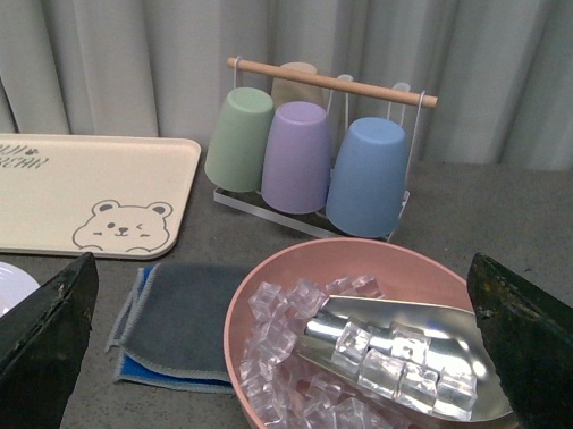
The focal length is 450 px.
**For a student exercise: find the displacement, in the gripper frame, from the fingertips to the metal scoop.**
13.8 cm right, then 18.5 cm down, then 12.3 cm forward

